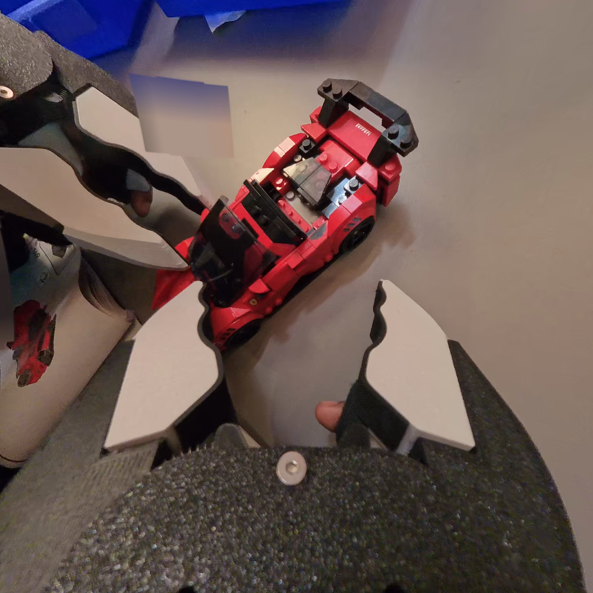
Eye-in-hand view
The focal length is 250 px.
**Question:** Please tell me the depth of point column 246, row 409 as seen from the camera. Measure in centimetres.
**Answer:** 15.3

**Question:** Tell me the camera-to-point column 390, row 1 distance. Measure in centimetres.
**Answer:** 18.2

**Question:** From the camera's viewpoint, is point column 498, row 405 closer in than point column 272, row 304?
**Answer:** Yes

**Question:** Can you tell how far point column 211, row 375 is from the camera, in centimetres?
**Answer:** 7.3

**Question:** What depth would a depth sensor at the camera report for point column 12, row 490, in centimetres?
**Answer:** 16.4

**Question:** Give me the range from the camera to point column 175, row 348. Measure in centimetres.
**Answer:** 8.2

